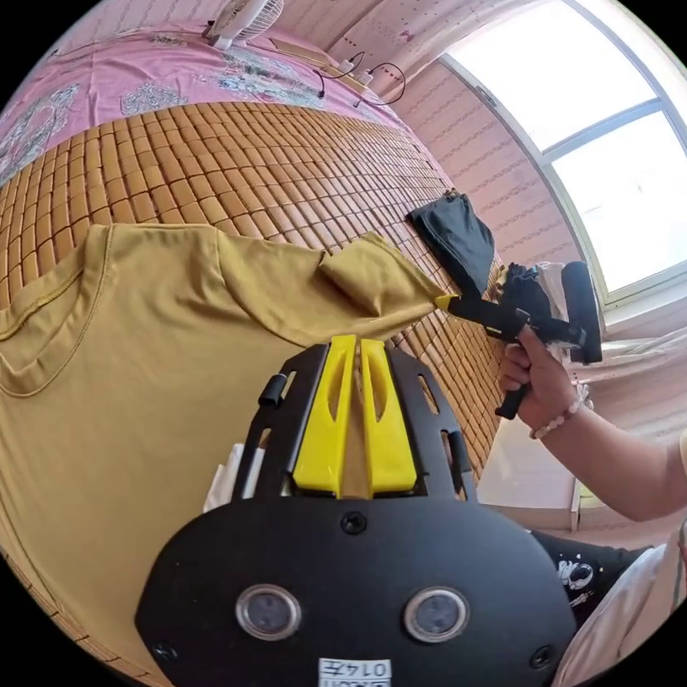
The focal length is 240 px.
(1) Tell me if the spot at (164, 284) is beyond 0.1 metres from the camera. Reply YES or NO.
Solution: YES
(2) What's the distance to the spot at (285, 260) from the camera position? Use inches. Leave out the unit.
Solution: 10
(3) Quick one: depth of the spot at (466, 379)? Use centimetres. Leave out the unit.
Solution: 37
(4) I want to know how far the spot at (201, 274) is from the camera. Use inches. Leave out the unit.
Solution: 7
